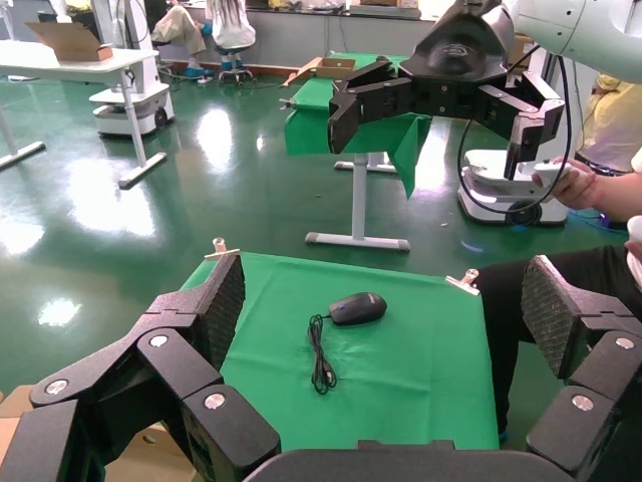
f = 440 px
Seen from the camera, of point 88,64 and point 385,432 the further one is point 88,64.
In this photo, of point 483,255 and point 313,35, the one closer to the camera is point 483,255.
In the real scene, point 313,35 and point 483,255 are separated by 3.73 m, point to point.
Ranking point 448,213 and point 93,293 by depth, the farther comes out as point 448,213.
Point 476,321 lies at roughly 0.77 m from the camera.
